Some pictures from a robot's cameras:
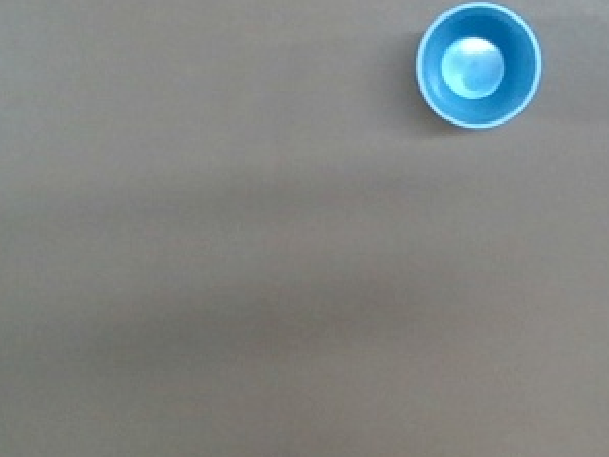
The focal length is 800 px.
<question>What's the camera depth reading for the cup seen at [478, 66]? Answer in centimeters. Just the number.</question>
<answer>58.1</answer>
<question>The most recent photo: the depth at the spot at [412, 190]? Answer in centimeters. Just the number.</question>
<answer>61.4</answer>
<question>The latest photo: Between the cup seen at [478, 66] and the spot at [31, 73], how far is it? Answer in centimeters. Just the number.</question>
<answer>34.3</answer>
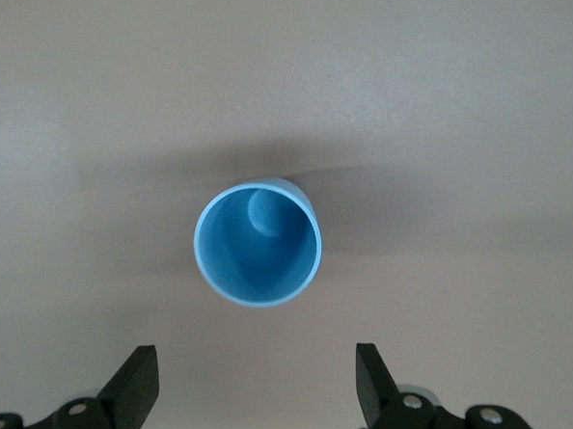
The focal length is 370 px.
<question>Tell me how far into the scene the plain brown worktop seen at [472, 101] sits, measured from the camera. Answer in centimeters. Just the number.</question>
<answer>29.4</answer>
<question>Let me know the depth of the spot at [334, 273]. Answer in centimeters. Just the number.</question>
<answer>33.3</answer>
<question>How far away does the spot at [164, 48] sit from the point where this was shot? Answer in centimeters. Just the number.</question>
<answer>30.4</answer>
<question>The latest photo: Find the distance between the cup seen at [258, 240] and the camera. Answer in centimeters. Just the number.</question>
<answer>32.4</answer>
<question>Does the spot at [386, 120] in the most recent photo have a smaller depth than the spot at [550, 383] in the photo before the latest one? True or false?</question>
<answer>true</answer>
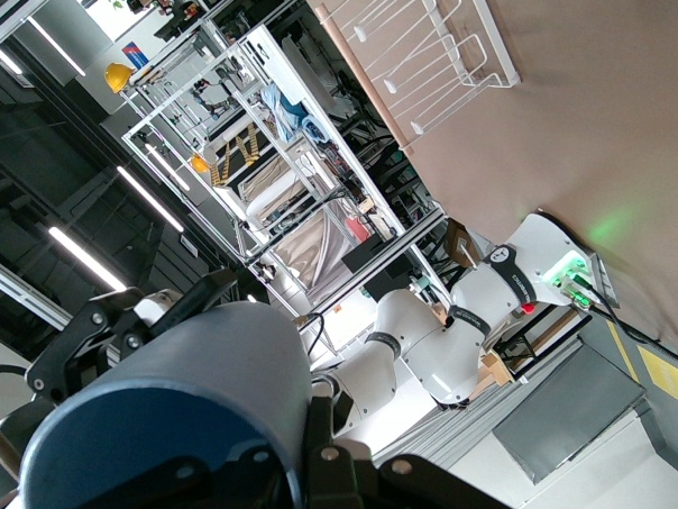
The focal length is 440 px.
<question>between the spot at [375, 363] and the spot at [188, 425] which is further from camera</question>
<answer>spot at [375, 363]</answer>
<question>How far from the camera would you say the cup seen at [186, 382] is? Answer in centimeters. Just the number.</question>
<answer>10.8</answer>
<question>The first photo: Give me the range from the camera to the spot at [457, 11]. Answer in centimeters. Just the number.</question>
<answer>51.5</answer>
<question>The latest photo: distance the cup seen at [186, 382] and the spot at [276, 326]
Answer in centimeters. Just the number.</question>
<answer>6.7</answer>
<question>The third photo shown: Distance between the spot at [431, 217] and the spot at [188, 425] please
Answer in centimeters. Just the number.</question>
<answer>154.7</answer>
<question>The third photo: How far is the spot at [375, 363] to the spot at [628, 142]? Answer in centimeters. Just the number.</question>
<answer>51.3</answer>
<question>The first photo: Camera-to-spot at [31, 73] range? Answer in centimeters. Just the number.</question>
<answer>65.2</answer>
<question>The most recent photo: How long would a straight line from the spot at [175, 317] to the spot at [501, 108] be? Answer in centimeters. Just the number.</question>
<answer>67.8</answer>
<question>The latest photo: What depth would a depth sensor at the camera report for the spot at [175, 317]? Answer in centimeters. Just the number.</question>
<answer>21.1</answer>
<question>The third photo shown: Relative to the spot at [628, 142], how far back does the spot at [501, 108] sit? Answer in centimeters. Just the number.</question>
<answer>19.8</answer>
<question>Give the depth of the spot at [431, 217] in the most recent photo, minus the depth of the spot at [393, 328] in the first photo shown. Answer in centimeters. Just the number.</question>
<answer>100.7</answer>
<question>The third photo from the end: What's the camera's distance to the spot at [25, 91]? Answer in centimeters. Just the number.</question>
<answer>65.6</answer>
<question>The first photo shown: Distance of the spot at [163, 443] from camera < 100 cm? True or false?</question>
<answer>true</answer>
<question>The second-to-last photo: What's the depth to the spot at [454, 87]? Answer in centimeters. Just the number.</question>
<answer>29.2</answer>
